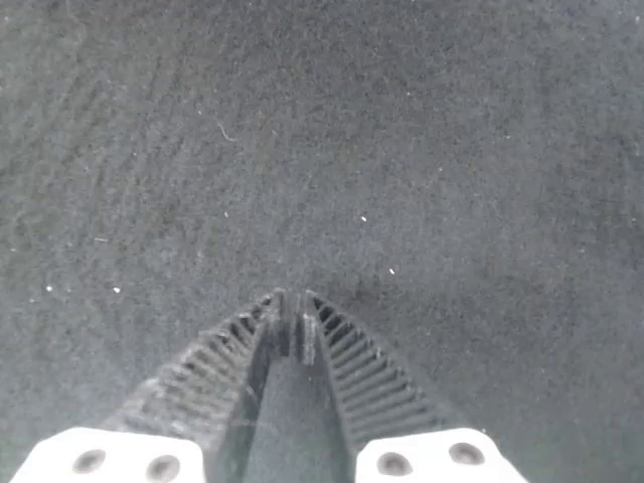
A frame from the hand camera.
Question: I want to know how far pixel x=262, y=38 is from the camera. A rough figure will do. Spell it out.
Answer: One hundred forty-one millimetres.

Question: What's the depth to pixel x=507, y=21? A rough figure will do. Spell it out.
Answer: One hundred forty-four millimetres.

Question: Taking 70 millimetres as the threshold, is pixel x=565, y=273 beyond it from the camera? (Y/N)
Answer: Y.

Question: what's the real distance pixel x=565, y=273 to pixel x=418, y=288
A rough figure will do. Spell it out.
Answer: Forty-seven millimetres.

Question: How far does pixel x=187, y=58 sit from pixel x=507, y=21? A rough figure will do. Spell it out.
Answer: One hundred millimetres.

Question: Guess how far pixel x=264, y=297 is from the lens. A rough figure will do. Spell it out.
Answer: One hundred twenty-three millimetres.

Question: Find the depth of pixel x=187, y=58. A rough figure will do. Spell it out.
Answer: One hundred forty millimetres.

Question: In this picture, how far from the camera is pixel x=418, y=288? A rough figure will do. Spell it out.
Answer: One hundred thirty-eight millimetres.

